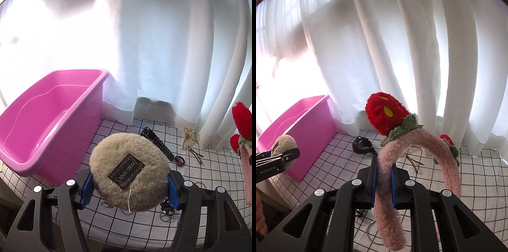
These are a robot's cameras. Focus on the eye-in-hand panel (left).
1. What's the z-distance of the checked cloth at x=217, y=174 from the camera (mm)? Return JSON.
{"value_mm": 297}
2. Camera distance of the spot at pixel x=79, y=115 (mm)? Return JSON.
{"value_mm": 241}
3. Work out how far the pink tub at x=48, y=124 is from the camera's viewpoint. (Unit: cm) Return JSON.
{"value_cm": 39.5}
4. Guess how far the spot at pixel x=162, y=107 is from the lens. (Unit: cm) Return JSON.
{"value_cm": 42.0}
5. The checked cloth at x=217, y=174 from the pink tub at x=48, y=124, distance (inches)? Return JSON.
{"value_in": 25.5}
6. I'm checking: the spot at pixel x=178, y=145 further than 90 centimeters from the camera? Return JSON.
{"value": false}
